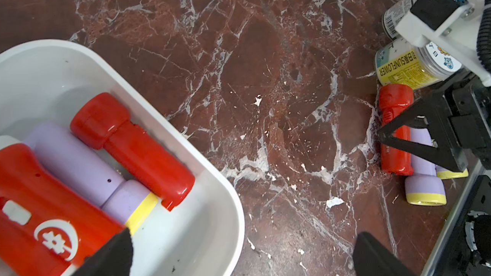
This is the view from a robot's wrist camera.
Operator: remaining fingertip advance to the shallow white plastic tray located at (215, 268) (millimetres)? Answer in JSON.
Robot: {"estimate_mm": 73}
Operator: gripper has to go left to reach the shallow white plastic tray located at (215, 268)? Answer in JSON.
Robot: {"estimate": true}
